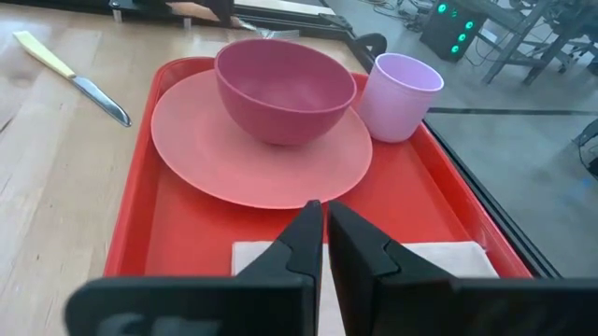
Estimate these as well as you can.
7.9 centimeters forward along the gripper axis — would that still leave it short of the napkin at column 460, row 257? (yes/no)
yes
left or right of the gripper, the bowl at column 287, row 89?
left
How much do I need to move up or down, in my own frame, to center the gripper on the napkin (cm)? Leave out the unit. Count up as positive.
-12.3
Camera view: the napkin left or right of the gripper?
right
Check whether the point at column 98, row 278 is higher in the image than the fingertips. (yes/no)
no
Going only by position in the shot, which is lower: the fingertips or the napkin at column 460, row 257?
the napkin at column 460, row 257
